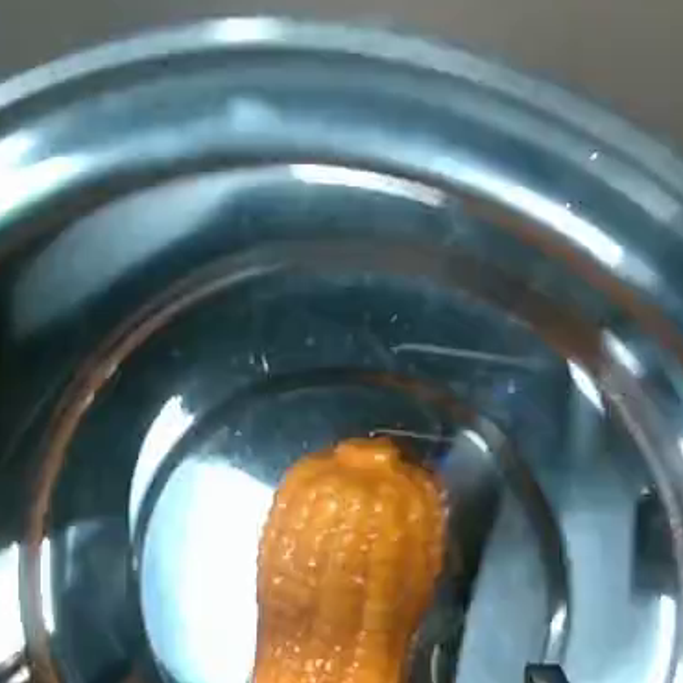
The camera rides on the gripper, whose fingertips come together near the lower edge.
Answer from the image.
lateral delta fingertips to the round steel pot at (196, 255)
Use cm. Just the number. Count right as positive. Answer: -4.2
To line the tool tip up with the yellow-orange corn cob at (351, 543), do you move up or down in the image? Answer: up
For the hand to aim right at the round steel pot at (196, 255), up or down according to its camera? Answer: up
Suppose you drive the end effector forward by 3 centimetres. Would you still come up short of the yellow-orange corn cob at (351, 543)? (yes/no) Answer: no
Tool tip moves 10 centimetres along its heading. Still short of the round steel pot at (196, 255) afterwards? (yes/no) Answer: no
